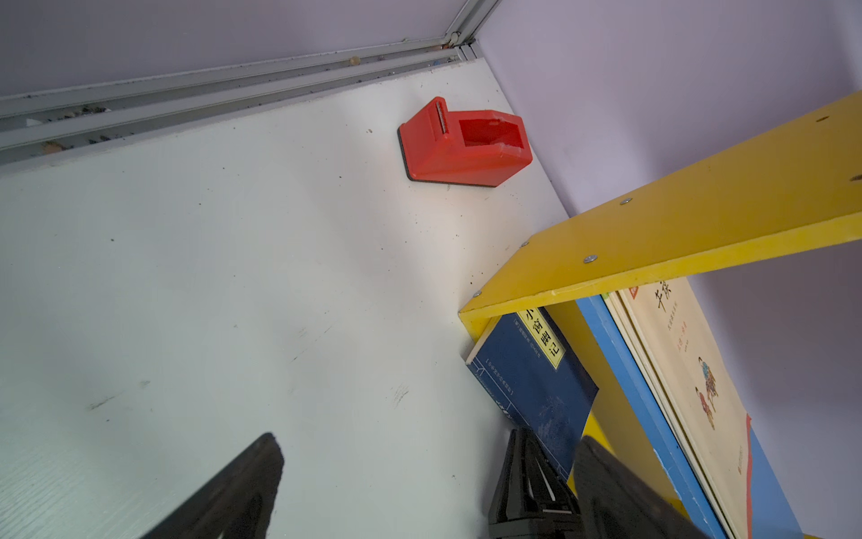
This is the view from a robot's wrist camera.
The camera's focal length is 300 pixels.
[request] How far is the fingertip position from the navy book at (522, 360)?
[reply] About 0.275 meters
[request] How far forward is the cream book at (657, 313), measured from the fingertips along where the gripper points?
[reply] About 0.158 meters
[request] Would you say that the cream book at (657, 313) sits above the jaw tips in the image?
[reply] Yes
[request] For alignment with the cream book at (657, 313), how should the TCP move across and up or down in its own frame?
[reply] 0.199 meters to the right, then 0.058 meters down
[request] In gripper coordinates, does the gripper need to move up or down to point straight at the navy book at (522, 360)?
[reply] Down
